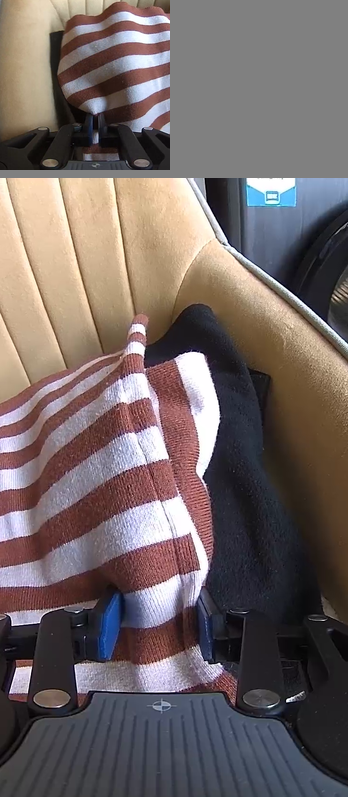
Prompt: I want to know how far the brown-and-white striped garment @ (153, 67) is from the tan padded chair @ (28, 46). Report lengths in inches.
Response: 5.5

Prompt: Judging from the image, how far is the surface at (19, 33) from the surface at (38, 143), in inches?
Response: 4.4

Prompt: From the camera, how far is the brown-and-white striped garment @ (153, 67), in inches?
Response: 6.5

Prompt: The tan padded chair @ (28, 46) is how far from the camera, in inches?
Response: 5.8

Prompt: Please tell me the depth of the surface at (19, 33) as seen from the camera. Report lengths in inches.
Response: 5.6

